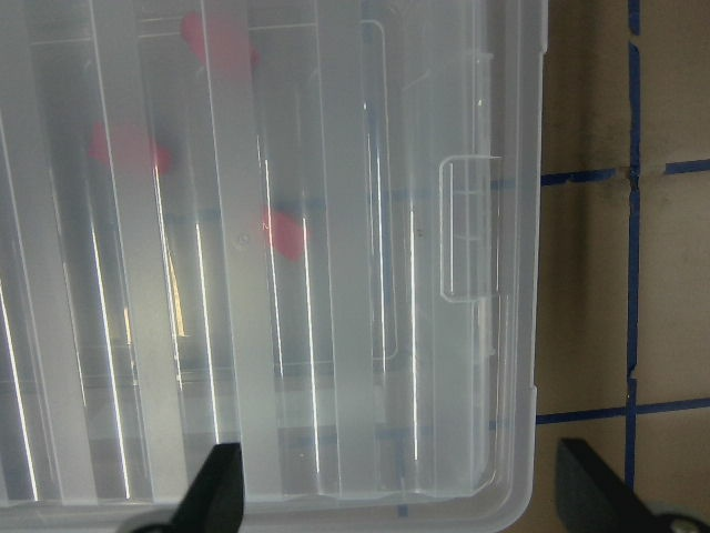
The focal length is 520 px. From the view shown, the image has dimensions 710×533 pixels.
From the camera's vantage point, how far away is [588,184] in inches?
19.01

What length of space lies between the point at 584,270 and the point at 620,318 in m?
0.063

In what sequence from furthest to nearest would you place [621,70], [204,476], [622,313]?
[622,313], [621,70], [204,476]

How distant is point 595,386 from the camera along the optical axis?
1.719 feet

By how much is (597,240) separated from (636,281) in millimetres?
58

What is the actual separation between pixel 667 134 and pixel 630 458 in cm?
32.9

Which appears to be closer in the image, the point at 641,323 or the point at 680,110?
the point at 680,110

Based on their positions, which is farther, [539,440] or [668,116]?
[539,440]

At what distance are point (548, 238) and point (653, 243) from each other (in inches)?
4.06

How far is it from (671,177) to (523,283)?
288 mm

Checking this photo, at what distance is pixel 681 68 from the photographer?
18.22 inches

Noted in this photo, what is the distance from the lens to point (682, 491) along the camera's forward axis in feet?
1.800

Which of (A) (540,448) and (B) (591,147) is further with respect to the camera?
(A) (540,448)

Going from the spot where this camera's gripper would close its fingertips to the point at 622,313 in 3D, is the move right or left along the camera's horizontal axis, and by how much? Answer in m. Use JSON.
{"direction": "right", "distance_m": 0.250}

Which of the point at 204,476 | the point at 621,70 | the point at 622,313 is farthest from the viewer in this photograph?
the point at 622,313

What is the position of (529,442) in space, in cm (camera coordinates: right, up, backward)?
(10.5, -10.7, -31.5)

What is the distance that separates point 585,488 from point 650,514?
1.7 centimetres

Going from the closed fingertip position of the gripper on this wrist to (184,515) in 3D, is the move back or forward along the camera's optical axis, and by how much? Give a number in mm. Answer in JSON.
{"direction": "back", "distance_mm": 49}

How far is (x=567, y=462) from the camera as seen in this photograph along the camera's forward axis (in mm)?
136

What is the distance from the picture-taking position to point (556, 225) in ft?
1.607

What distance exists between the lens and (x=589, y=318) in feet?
1.670

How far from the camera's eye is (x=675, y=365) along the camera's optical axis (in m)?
0.520

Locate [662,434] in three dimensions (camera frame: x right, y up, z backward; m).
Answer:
(0.318, -0.175, -0.535)

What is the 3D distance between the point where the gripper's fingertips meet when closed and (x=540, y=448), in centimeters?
43.7

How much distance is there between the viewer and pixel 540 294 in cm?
50.4

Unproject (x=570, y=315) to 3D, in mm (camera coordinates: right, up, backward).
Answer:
(210, -49, -508)

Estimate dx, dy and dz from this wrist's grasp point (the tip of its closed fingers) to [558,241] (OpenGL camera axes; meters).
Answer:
(0.180, 0.082, -0.333)
